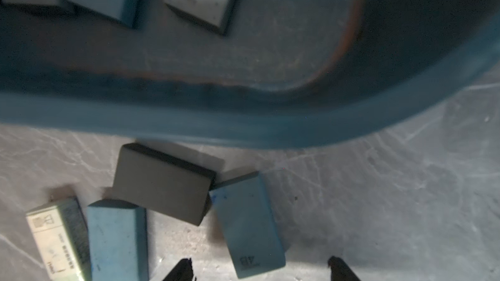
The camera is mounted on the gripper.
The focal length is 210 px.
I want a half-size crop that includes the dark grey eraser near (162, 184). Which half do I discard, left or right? right
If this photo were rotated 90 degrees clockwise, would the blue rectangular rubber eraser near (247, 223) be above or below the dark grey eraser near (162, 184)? below
